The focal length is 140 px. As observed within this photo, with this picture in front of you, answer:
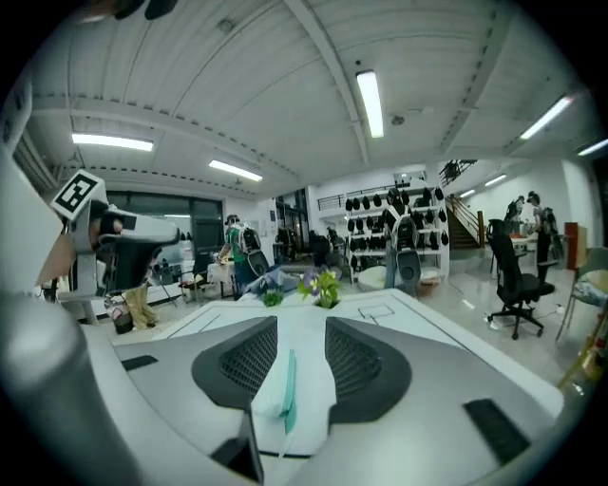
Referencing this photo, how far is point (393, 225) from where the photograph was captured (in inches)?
62.76

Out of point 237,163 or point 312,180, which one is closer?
point 237,163

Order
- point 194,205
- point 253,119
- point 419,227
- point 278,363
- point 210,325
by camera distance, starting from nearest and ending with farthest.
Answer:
point 278,363
point 210,325
point 253,119
point 419,227
point 194,205

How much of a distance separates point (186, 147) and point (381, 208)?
3.848m

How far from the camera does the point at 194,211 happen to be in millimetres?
3496

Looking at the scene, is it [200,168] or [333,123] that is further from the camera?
[200,168]

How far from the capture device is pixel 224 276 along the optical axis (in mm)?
2386

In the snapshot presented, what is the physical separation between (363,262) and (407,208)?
4.810 feet

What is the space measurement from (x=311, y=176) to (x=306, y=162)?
28.00 inches

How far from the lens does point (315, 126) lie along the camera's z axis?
1978mm

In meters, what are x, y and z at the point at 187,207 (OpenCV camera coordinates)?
(-3.106, -1.134, 3.334)

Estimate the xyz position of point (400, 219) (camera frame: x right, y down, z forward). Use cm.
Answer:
(121.9, -34.1, 150.4)

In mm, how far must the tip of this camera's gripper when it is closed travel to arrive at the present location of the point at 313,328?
293

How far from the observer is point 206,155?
2.239 metres

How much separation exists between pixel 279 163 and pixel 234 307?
3424mm

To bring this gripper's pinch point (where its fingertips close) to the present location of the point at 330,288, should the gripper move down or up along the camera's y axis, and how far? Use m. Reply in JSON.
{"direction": "down", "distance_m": 0.044}

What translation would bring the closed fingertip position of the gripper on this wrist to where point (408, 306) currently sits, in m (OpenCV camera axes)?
(0.346, 0.128, 0.260)

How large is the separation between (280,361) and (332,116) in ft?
9.111

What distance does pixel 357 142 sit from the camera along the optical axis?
2403 millimetres

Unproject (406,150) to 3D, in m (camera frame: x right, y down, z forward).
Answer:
(2.502, -2.288, 2.516)

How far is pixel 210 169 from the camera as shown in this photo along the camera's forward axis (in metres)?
2.769

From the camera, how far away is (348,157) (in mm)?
2955

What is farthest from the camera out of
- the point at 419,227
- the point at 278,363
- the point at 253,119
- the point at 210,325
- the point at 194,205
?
the point at 194,205

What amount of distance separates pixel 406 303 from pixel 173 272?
14.208ft

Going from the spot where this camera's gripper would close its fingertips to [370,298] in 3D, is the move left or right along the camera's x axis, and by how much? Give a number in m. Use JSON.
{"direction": "right", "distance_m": 0.266}

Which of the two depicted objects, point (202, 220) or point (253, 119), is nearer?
point (253, 119)

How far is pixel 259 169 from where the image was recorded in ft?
10.386
